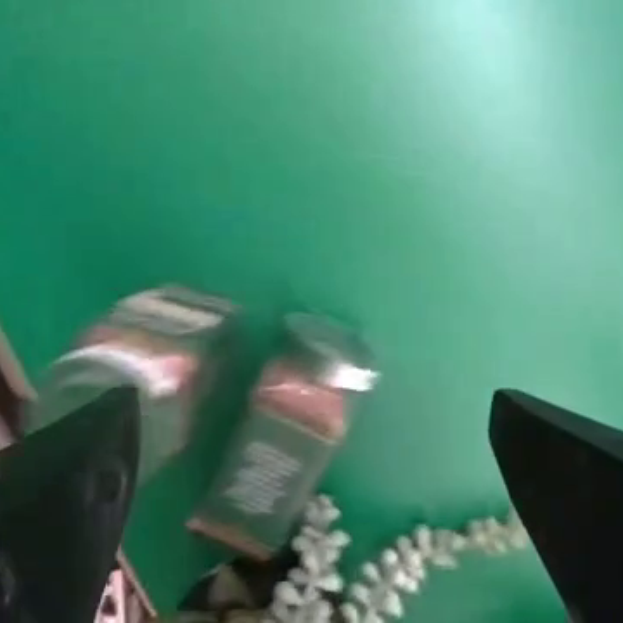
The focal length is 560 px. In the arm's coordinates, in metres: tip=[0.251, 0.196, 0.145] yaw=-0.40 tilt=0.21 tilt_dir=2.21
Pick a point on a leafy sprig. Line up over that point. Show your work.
Leafy sprig: pixel (397, 558)
Where the gripper would land: (353, 271)
Gap right in the image ~ 0.028 m
Gap up in the image ~ -0.148 m
Image right, in the arm's axes = (cos(yaw), sin(yaw)) = (cos(-0.40), sin(-0.40)) = (0.921, -0.389)
Image up, in the arm's axes = (-sin(yaw), cos(yaw)) = (0.389, 0.921)
Move = gap right * image right + gap up * image up = 0.028 * (0.921, -0.389) + (-0.148) * (0.389, 0.921) = (-0.032, -0.147) m
New position = tip + move = (0.251, 0.196) + (-0.032, -0.147) = (0.219, 0.049) m
Length of the move = sqrt((-0.032)**2 + (-0.147)**2) = 0.150 m
Lined up to begin with (within 0.02 m)? 0.150 >= 0.02, so no
